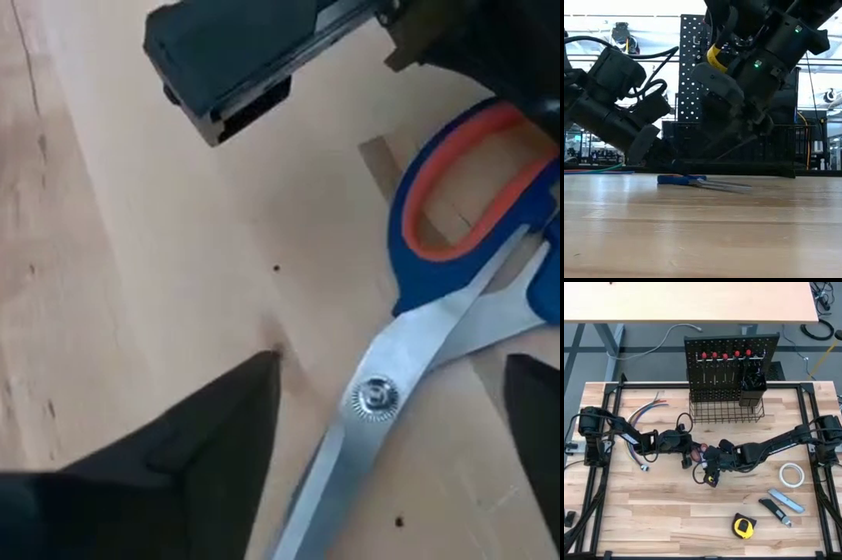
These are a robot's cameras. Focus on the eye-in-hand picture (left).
how far in front of the tool tip is the scissors seen at [445, 323], along the approach
Answer: 3.5 cm along the approach axis.
How far is the scissors seen at [445, 323] displaced sideways from the gripper fingers?
Answer: Around 2.0 cm right.
